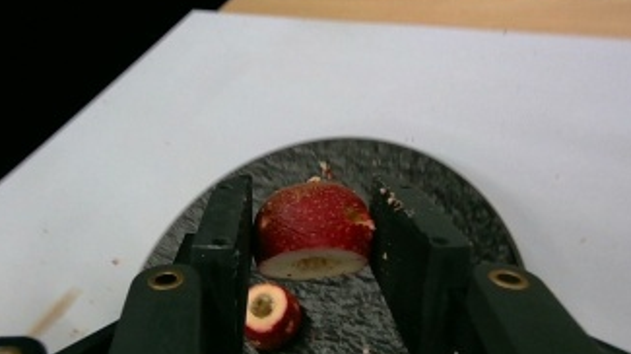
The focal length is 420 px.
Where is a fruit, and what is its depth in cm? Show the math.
Pixel: (313, 220)
Opposite edges: (255, 228), (373, 228)
Size in the image = 373 - 255 = 118 px
True size ≈ 2.6 cm
Distance = focal length · true size / size in the image = 420 · 2.6 / 118 = 9.3 cm
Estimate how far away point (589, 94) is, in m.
0.240
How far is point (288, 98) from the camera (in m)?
0.355
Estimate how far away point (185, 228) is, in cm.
27.4
